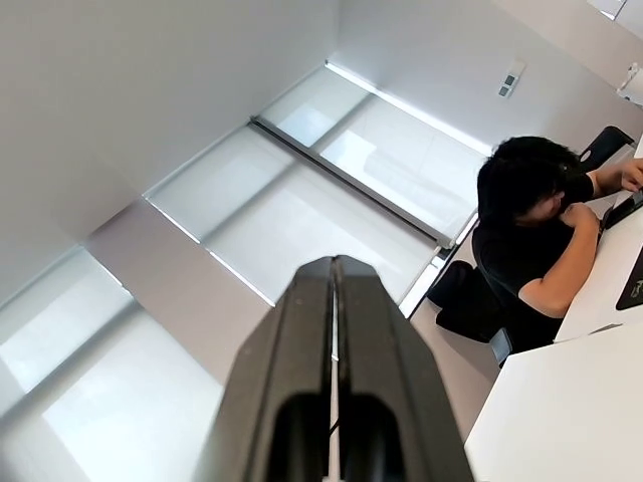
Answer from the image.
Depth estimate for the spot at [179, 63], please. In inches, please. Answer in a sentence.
From the viewpoint of this photo, the spot at [179, 63] is 60.3in away.
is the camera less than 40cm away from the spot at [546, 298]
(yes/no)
no
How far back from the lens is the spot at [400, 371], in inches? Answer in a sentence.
The spot at [400, 371] sits 2.4in from the camera.
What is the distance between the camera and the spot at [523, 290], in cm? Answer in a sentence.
The spot at [523, 290] is at a depth of 84.6cm.
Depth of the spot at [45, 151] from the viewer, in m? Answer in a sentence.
The z-distance from the camera to the spot at [45, 151] is 1.337m.
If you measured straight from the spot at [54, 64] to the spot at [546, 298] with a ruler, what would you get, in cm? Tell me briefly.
Straight-line distance, the spot at [54, 64] to the spot at [546, 298]: 187.1cm.
